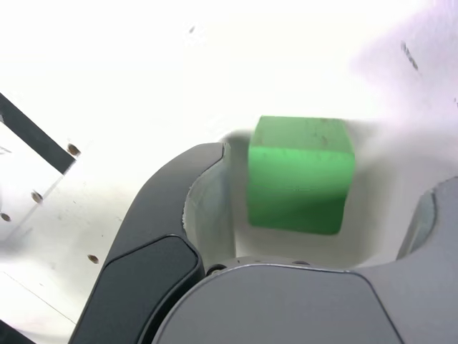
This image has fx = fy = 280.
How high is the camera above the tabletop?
5 inches.
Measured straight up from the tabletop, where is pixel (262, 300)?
4 inches.
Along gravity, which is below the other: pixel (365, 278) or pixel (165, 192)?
Pixel (165, 192).
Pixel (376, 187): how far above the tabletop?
0 inches.
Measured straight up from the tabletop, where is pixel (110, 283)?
4 inches.
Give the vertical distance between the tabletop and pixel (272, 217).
2 inches.
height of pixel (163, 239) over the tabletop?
3 inches.
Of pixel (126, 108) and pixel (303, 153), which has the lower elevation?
Pixel (126, 108).
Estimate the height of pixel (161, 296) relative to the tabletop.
4 inches.
